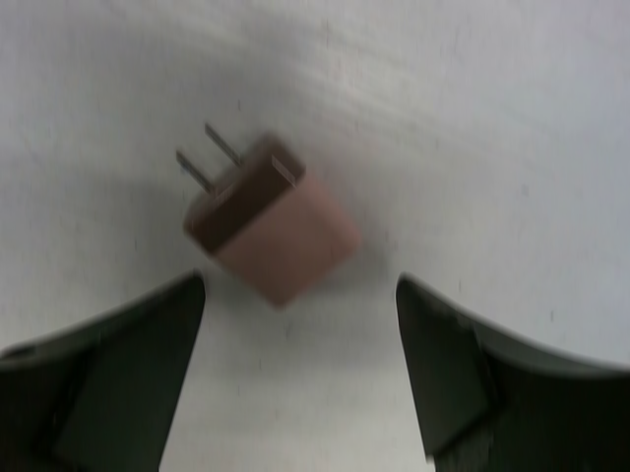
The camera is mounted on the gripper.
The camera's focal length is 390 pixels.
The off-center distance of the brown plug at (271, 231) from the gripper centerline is 0.7 cm left.
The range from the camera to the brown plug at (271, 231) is 12.0 cm.
